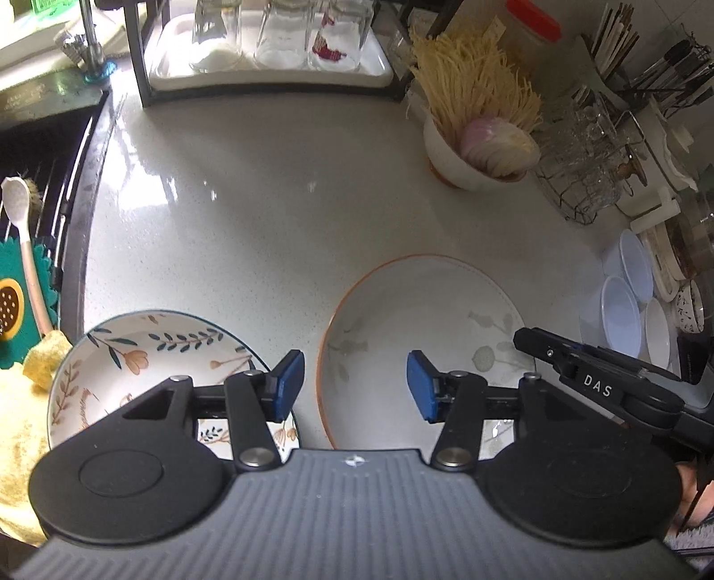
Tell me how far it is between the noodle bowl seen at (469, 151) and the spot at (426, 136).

0.056 metres

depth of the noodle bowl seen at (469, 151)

0.261 metres

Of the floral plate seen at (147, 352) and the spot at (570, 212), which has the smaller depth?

the floral plate seen at (147, 352)

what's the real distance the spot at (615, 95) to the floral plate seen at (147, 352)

0.731 metres

